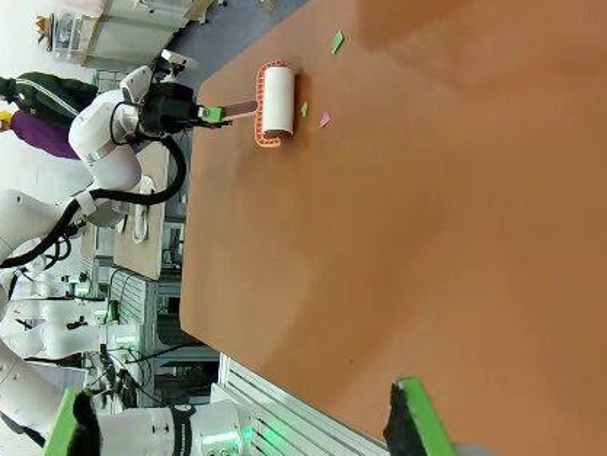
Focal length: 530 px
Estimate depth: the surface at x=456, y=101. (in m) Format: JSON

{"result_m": 0.526}

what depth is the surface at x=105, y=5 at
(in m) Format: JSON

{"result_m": 2.760}

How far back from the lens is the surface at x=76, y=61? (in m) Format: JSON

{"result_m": 3.213}

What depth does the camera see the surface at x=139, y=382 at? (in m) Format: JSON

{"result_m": 1.972}

